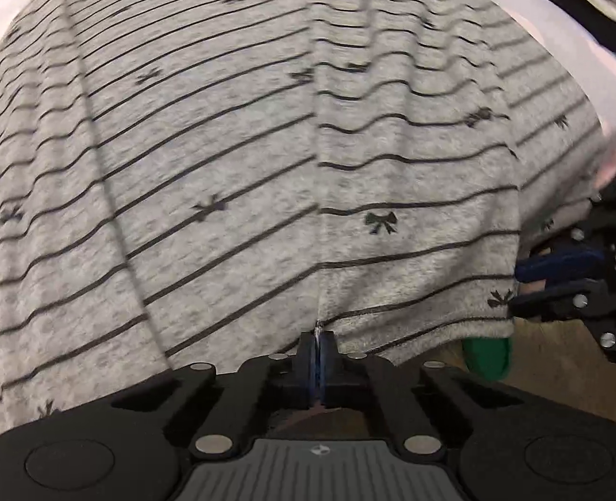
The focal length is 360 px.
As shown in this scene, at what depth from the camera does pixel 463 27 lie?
0.242 m

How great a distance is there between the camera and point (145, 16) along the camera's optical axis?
23.0cm

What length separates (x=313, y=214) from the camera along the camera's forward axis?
0.179 metres

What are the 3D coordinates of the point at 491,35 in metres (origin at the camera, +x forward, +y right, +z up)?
(0.248, 0.163, 0.195)

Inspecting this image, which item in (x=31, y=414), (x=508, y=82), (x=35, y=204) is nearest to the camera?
(x=31, y=414)

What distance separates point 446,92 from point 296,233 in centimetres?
13.9

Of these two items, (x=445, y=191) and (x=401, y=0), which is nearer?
(x=445, y=191)

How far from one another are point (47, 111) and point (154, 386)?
227 mm

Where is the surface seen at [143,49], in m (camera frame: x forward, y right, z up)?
(0.215, -0.124, 0.149)

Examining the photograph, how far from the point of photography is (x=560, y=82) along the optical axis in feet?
0.778

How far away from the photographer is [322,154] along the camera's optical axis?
0.189 m

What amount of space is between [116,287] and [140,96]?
0.126 m

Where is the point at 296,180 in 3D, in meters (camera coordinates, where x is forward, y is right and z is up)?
(0.184, -0.006, 0.036)

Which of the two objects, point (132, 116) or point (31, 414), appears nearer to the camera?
point (31, 414)

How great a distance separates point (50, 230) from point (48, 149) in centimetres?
6.1

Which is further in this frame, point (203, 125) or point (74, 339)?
point (203, 125)

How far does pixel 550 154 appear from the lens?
215 millimetres

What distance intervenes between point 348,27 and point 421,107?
0.300 ft

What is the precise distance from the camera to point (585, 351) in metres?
0.563

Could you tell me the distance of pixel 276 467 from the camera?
0.180 ft

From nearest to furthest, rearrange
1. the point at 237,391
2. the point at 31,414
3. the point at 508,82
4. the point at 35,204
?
the point at 237,391 < the point at 31,414 < the point at 35,204 < the point at 508,82

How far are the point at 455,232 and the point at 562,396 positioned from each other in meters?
0.624

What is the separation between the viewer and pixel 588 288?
138 mm
